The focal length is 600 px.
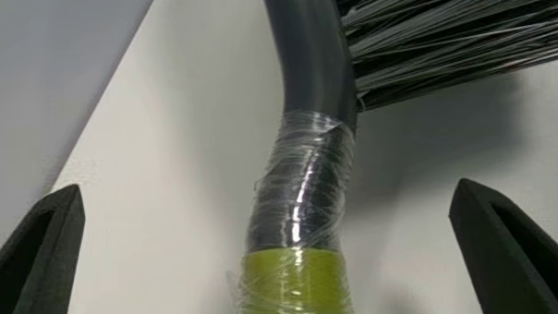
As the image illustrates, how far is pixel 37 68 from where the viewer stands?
213mm

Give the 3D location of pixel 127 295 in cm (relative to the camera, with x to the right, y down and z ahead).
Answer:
(-5.2, 4.7, 19.5)

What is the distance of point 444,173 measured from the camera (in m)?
0.183

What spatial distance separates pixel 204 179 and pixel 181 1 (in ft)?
0.294

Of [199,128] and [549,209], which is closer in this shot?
[549,209]

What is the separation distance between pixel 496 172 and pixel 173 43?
0.137 meters

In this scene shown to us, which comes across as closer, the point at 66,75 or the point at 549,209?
the point at 549,209

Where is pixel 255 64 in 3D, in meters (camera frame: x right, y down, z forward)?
(-0.010, -0.034, 0.230)

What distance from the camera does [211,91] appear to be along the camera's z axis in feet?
0.756

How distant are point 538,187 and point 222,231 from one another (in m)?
0.095

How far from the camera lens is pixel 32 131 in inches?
8.45

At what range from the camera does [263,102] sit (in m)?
0.219

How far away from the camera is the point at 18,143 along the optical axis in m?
0.210

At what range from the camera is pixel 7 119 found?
0.205 m

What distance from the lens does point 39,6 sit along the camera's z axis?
0.210 metres

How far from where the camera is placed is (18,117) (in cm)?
20.8

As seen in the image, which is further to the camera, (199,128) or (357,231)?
(199,128)

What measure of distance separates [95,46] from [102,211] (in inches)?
2.63

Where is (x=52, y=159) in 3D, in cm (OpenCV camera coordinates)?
(-8.8, 0.1, 22.5)

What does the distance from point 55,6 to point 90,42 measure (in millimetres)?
21

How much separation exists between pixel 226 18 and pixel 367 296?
0.431ft
